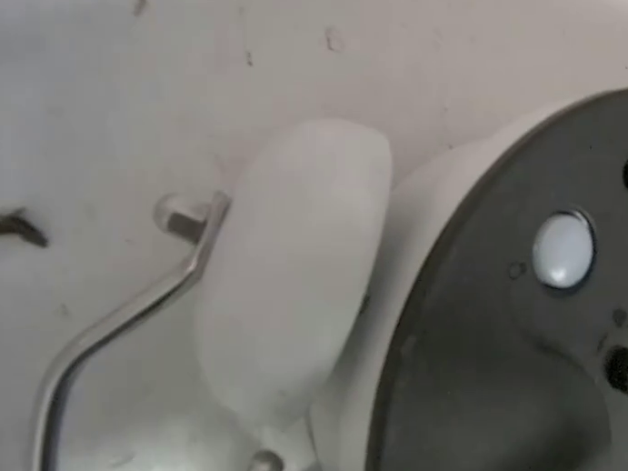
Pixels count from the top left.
**Question:** Figure out whether the point at <367, 36> or the alarm at <535, 388> is nearer the camera.
**Answer:** alarm at <535, 388>

**Question:** What's the distance from my viewpoint to the point at <594, 143>? Give it in cm. Leave out the unit.
**Answer:** 11

**Question:** Work out which of the point at <462, 207> and the point at <23, 150> is closer to the camera.
**Answer:** point at <462, 207>

